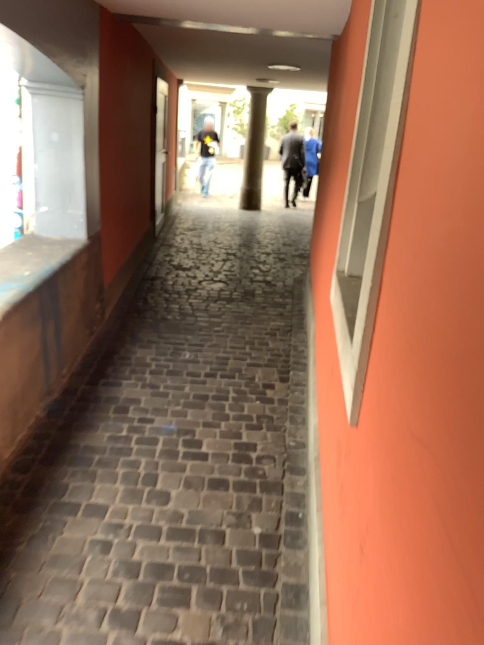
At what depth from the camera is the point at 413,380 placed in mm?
699

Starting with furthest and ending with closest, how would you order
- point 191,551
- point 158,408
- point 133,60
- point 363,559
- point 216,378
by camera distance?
point 133,60, point 216,378, point 158,408, point 191,551, point 363,559

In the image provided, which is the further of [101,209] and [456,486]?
[101,209]

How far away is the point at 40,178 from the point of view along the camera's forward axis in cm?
316

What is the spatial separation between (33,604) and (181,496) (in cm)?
65

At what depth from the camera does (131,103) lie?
180 inches

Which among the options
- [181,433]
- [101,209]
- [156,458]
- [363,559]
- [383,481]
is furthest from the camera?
[101,209]

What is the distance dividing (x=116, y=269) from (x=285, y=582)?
308cm

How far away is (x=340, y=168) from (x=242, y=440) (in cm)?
147

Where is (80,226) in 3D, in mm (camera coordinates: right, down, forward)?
(-993, -549, 3355)

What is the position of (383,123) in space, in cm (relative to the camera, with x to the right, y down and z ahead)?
(38, -52, 146)

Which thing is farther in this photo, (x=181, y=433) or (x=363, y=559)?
(x=181, y=433)

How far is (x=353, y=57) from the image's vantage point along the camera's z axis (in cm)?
265

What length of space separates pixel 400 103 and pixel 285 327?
3.07 metres

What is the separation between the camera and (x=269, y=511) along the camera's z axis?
2.02 metres

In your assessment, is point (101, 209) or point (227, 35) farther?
point (227, 35)

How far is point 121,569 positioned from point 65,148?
241 cm

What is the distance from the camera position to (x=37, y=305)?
7.86 feet

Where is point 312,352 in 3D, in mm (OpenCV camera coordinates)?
(312, 163, 2363)

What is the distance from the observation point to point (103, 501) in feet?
6.56

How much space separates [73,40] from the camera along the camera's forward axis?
2840mm

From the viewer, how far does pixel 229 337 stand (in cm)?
370

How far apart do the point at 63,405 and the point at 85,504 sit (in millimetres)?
795
